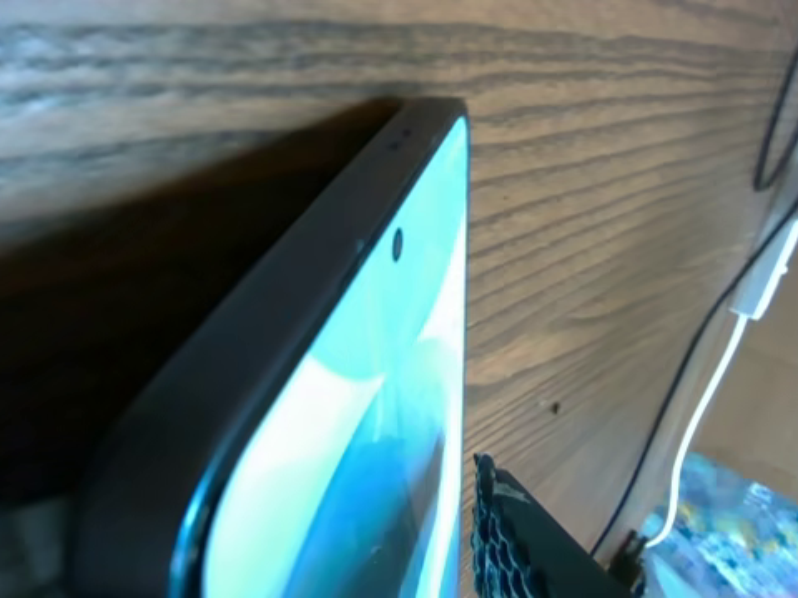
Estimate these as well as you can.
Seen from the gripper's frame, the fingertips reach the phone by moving 1.0 cm to the left, 3.6 cm up and 3.4 cm back.
